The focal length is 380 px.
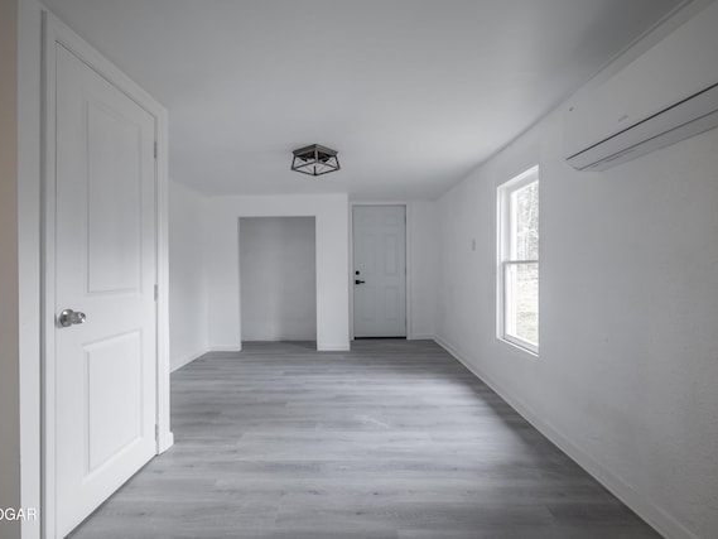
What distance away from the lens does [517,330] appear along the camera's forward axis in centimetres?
346

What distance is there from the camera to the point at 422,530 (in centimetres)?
172

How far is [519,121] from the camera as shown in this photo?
276 centimetres

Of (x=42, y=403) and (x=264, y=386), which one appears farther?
(x=264, y=386)

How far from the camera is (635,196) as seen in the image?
1.89 metres

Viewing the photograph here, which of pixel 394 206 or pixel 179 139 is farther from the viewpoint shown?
pixel 394 206

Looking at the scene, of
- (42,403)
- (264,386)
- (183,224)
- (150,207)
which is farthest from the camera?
(183,224)

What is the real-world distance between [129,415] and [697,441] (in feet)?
8.85

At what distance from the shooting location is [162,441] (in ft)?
7.83

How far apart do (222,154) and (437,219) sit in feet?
12.1

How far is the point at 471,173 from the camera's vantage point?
14.1 ft

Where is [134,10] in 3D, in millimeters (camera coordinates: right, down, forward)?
(-922, -1060, 1508)

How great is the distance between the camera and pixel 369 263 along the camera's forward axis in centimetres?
622

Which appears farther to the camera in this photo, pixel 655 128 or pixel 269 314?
pixel 269 314

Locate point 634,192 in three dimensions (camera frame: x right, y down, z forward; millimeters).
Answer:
(1343, -377, 1896)

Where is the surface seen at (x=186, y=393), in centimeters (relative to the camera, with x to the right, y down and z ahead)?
(-167, 119, 357)

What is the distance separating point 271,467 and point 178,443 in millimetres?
765

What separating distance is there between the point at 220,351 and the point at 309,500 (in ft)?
12.8

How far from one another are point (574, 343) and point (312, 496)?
1.79m

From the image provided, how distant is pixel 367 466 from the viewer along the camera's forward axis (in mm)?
2254

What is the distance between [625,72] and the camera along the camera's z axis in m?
1.68

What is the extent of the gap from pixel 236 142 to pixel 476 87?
1.89 m

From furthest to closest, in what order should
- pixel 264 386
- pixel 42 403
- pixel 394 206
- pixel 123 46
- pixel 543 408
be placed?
pixel 394 206
pixel 264 386
pixel 543 408
pixel 123 46
pixel 42 403
